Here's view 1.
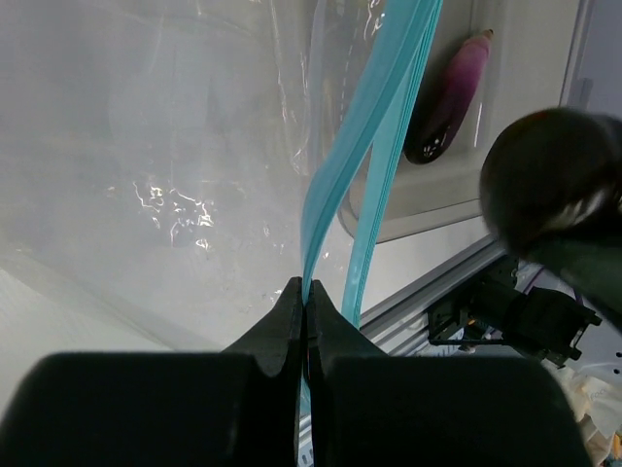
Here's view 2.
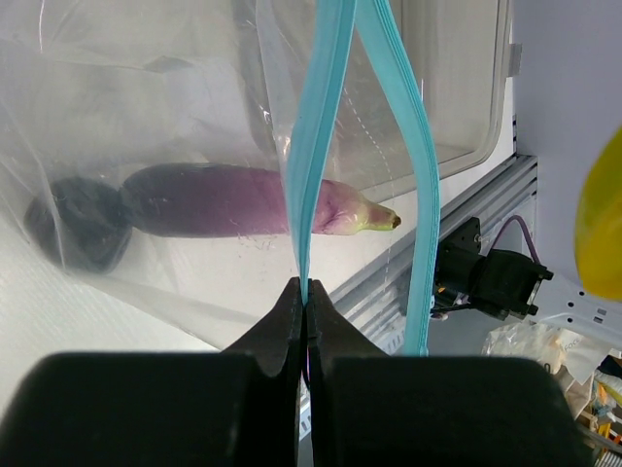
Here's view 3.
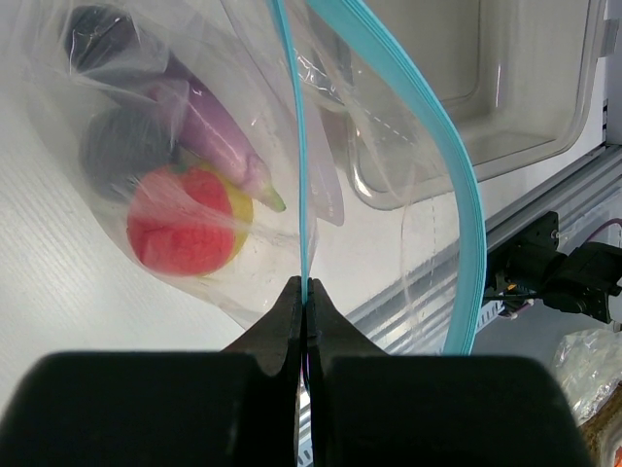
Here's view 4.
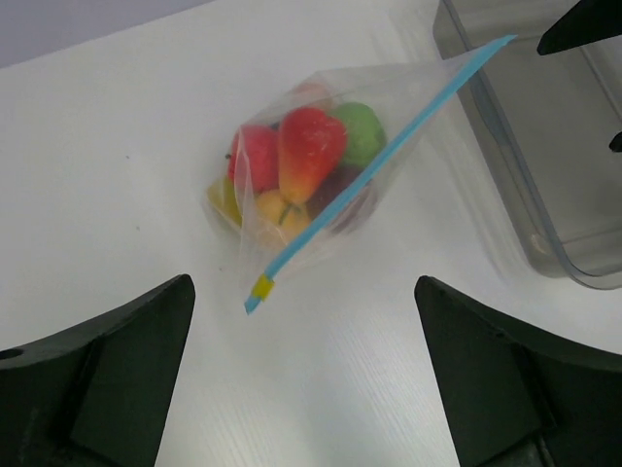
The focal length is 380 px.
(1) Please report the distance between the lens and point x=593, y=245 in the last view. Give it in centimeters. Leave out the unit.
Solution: 45.4
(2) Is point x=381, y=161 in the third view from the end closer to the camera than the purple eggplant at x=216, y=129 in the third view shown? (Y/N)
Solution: N
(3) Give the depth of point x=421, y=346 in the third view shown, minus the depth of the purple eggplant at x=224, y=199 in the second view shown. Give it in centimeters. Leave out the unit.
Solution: 19.0
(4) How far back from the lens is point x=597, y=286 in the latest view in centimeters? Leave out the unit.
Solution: 34.9
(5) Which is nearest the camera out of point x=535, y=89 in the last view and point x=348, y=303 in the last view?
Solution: point x=348, y=303 in the last view
